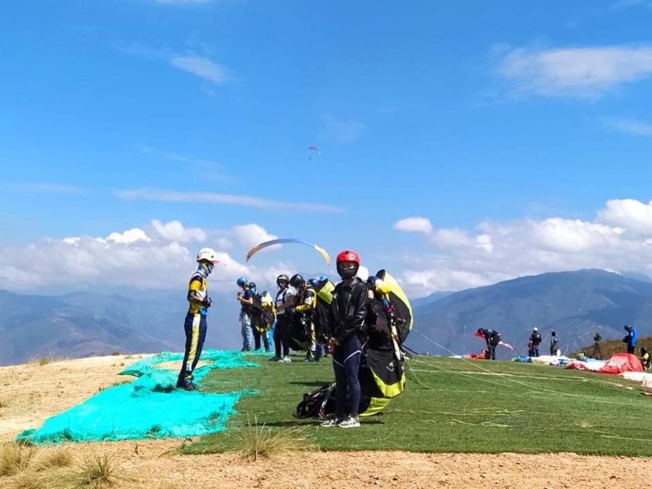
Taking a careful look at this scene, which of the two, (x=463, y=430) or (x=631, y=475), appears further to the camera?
(x=463, y=430)

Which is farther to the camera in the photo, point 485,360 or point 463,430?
point 485,360

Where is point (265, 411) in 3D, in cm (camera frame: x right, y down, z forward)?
(-86, 240, 1002)

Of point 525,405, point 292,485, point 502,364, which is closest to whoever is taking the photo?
point 292,485

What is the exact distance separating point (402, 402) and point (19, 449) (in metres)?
5.65

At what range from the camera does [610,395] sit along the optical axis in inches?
582

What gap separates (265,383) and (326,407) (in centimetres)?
439

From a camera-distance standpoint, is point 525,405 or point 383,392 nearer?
point 383,392

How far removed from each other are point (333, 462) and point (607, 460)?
2.92 meters

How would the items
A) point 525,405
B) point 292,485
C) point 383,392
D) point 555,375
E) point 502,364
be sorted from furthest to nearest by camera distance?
point 502,364
point 555,375
point 525,405
point 383,392
point 292,485

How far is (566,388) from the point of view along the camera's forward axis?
15.4 m

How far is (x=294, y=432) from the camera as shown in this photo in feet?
26.6

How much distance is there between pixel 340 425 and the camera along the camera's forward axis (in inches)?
337

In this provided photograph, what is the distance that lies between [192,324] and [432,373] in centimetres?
633

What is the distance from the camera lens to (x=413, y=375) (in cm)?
1514

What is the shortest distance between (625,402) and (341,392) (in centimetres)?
707

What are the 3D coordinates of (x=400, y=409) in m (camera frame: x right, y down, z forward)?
(1.09, 2.43, 10.22)

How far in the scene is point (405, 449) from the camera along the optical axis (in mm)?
7370

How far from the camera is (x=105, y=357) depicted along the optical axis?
859 inches

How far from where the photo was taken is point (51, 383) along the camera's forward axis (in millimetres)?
15242

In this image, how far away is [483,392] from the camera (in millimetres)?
12998

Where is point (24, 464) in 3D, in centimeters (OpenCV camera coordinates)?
(-296, 217, 699)

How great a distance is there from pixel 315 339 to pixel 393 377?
904 cm
